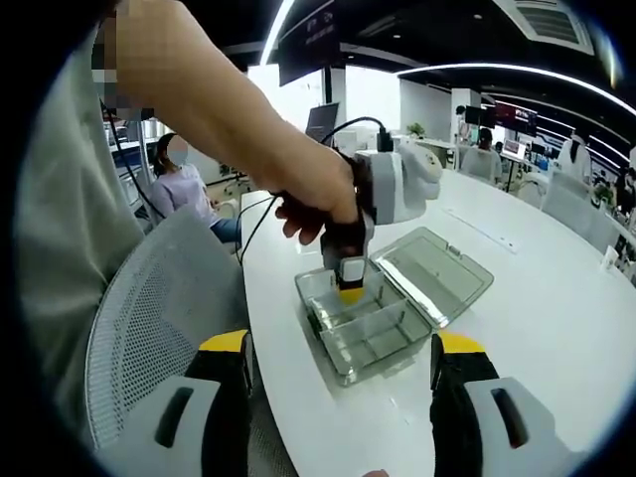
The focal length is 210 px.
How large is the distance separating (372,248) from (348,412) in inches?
12.43

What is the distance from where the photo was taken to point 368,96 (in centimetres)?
383.3

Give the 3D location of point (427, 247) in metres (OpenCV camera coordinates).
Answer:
(0.151, 0.011, 0.317)

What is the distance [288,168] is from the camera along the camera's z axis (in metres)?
0.14

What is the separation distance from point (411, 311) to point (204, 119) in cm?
28.2

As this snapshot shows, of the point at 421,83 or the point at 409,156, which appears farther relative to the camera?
the point at 421,83

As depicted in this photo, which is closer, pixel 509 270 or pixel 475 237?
pixel 509 270

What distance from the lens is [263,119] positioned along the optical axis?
0.12 m

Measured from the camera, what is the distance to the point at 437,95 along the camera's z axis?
409.1 cm

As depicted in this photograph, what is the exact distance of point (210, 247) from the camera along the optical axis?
0.32 meters

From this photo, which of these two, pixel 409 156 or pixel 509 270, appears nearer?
pixel 409 156

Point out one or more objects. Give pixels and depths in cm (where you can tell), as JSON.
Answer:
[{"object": "open lid", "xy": [437, 267], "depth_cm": 28.2}, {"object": "box", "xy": [369, 343], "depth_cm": 24.2}, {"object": "grey mesh chair", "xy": [149, 319]}, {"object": "table", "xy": [556, 298]}]

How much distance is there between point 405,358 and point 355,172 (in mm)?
221

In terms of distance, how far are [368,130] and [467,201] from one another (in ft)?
13.86

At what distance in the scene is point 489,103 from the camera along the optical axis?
3.38m

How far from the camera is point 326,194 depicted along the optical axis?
161 mm

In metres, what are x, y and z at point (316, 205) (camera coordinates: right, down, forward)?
(-0.015, -0.030, 0.170)

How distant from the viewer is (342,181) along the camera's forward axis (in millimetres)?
163
